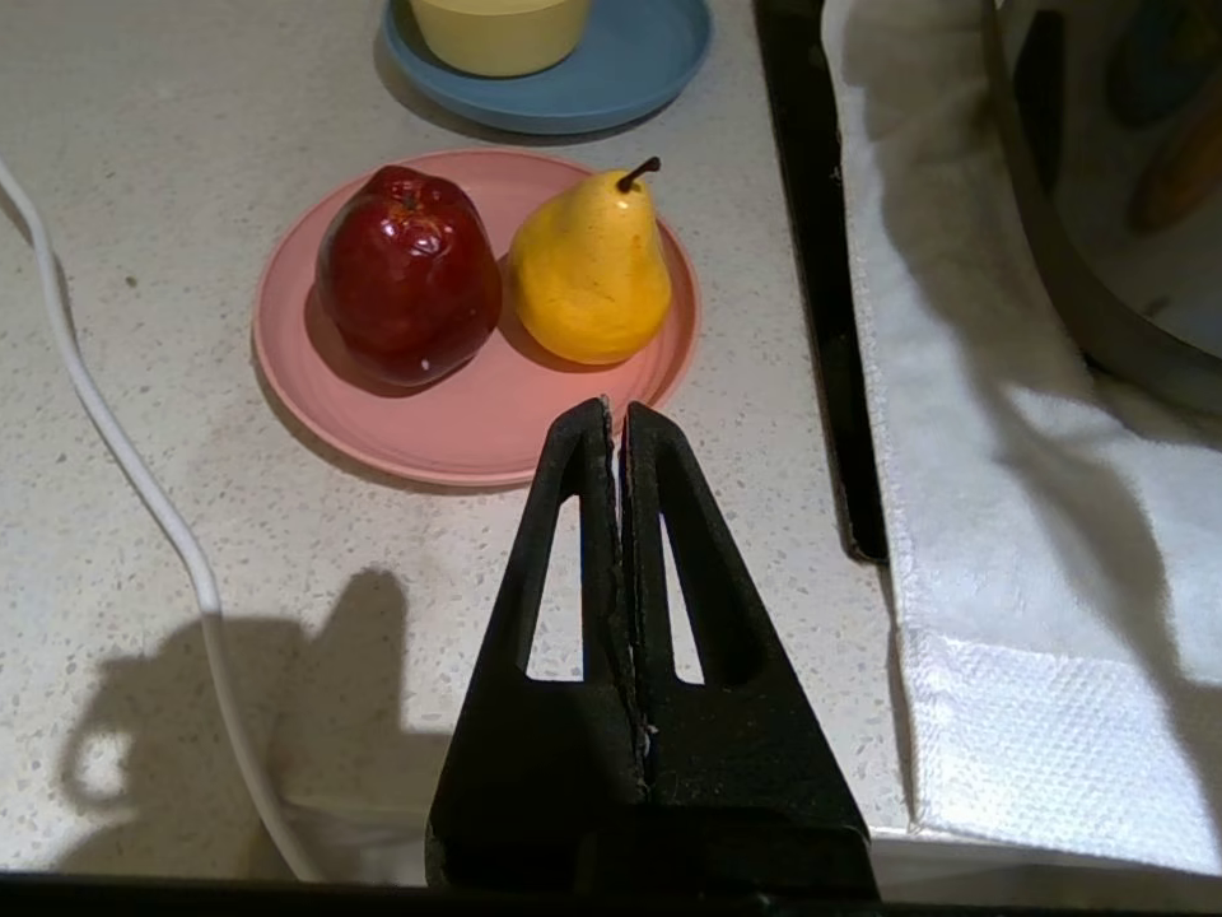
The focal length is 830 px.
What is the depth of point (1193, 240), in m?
0.30
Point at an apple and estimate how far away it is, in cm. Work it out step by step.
Position in the image: (407, 273)
Edge pixels: (340, 211), (482, 344)
Span in the image = sqrt((482 - 340)^2 + (344 - 211)^2) = 195 px
True span: about 7.7 cm
Depth = focal length * true span / span in the image = 830 * 7.7 / 195 = 32.8 cm
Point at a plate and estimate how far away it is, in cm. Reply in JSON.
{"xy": [461, 434], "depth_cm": 35.8}
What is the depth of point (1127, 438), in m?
0.35
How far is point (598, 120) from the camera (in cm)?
45.0
